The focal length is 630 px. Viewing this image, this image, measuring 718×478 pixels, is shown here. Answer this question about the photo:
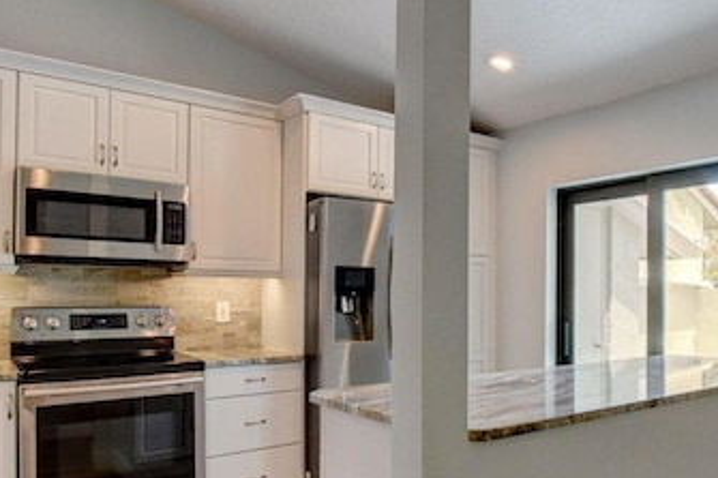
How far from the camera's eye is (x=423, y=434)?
134cm

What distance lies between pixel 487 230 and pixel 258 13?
193cm

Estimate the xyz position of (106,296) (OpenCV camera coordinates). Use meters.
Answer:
(-1.30, 0.33, 3.65)

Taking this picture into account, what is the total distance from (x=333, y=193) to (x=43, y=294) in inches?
60.8

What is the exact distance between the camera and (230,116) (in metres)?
3.79

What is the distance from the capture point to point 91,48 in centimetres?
373

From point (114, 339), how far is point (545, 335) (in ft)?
8.16

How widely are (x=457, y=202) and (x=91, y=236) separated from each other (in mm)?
2424

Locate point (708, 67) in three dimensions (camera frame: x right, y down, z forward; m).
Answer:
(1.74, -0.86, 2.93)

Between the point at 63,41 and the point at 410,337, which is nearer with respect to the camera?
the point at 410,337

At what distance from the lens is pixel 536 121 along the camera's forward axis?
13.2 feet

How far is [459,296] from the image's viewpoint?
4.58 feet

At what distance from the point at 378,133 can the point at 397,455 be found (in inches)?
107

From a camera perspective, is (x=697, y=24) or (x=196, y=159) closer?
(x=697, y=24)

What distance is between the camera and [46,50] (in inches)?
143

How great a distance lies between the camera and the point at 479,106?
409 cm

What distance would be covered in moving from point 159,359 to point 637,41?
286 cm

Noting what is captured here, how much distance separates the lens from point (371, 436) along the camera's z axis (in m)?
1.69

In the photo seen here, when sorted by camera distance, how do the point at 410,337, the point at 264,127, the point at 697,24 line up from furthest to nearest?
the point at 264,127 → the point at 697,24 → the point at 410,337

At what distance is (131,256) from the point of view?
339cm

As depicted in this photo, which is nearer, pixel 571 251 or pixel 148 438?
pixel 148 438

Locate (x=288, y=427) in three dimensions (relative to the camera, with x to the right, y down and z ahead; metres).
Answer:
(-0.37, 1.06, 3.55)

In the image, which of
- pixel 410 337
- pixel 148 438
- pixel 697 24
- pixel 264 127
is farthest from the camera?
pixel 264 127
